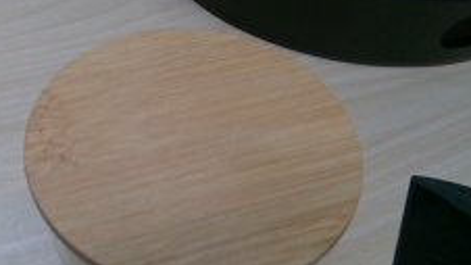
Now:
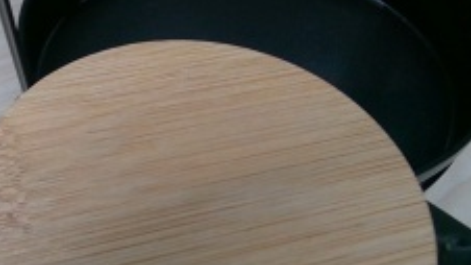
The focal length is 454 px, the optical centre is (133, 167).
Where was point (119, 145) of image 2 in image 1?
moved
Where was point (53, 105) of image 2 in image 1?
moved
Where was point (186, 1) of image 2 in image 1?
out of view
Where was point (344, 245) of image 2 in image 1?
moved
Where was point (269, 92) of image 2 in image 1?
moved
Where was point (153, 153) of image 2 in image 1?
moved
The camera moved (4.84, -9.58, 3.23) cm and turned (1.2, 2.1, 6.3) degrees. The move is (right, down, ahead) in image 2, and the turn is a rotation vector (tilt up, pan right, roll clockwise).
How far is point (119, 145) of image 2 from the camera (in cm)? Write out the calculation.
In image 1: it moved, so can't triangulate
Depth ≈ 7.8 cm
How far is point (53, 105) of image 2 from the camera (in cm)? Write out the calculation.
In image 1: it moved, so can't triangulate
Depth ≈ 8.2 cm
